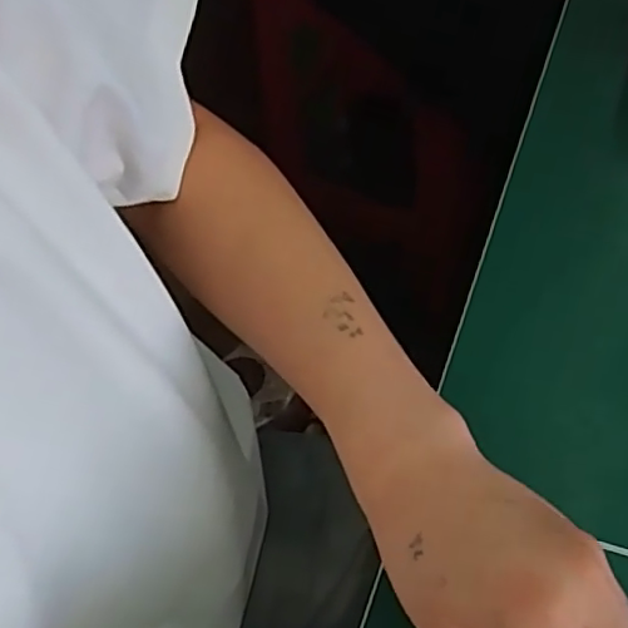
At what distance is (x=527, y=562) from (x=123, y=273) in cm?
19.6

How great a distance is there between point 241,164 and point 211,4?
0.672 metres

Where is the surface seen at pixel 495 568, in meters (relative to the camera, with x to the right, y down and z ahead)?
(0.065, 0.092, 0.239)

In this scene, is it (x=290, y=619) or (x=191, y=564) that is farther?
(x=290, y=619)

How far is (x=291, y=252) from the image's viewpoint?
1.155ft

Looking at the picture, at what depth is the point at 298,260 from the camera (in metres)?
0.348

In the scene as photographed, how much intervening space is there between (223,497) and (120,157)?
179 mm

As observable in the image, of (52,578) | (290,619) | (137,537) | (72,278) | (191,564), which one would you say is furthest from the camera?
(290,619)

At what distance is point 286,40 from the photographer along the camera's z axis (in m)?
0.971

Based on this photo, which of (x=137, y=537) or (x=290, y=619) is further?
(x=290, y=619)

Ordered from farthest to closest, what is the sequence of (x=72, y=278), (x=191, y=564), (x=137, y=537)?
(x=191, y=564) > (x=137, y=537) > (x=72, y=278)

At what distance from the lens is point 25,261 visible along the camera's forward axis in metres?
0.260

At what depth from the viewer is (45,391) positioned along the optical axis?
0.276 meters

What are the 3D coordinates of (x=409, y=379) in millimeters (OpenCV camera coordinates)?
(44, 30, 316)

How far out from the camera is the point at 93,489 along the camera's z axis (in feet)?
1.015

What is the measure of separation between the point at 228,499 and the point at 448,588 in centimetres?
17.9

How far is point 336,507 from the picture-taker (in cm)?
51.7

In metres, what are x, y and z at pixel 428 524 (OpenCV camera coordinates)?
(0.045, 0.082, 0.265)

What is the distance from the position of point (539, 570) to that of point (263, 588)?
299 millimetres

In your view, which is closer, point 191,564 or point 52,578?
point 52,578

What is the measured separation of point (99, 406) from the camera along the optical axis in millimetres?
298

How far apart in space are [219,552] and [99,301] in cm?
17.7

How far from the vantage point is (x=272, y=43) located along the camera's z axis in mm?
996
